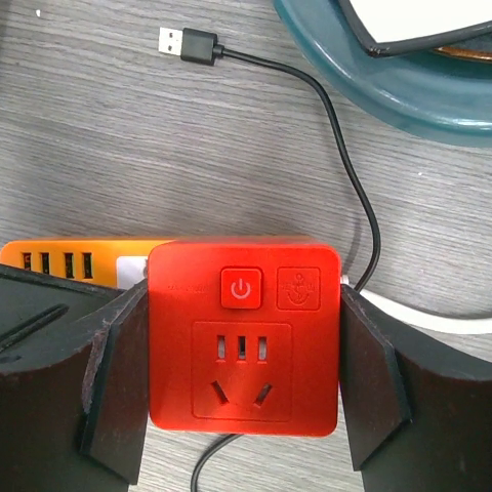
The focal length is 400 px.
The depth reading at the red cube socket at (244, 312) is 119 millimetres.
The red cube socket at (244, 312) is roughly 56 millimetres across.
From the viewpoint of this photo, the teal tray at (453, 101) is 117 millimetres away.
